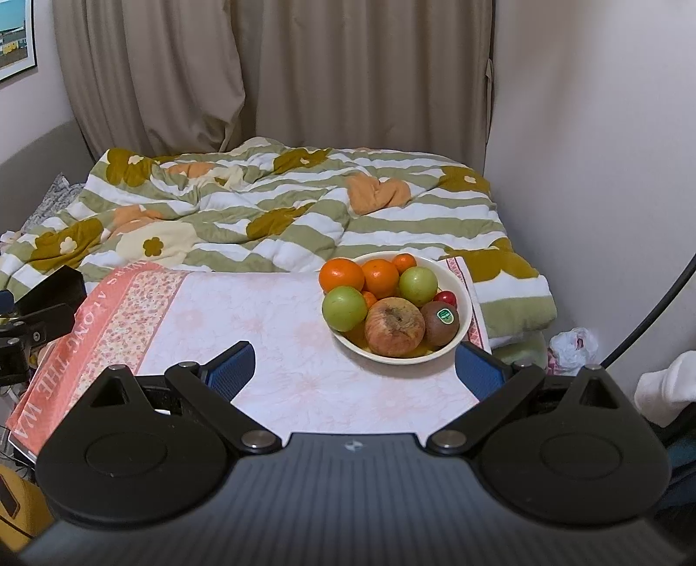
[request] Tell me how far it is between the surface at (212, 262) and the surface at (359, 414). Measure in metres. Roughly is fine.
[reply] ~0.64m
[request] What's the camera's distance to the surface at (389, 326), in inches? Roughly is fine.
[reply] It's about 14in away.
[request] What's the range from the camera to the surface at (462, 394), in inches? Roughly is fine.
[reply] Depth: 14in.
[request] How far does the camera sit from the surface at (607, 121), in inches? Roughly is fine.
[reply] Approximately 21in.
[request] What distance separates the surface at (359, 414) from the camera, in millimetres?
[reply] The depth is 344mm.
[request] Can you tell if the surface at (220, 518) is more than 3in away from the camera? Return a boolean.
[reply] false
